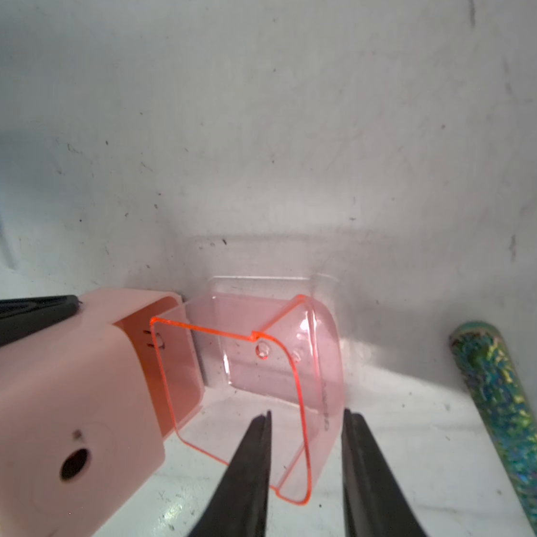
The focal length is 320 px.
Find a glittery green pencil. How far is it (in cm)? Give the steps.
Position in the image: (507, 409)
Edge pixels: (492, 443), (536, 423)
Apparent span = √((536 − 492)² + (443 − 423)²) = 48 px
True span ≈ 1.4 cm
Depth = focal length × true span ÷ apparent span = 320 × 1.4 ÷ 48 = 9.3 cm
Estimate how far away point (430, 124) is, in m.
0.085
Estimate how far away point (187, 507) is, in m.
0.197
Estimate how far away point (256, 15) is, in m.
0.096
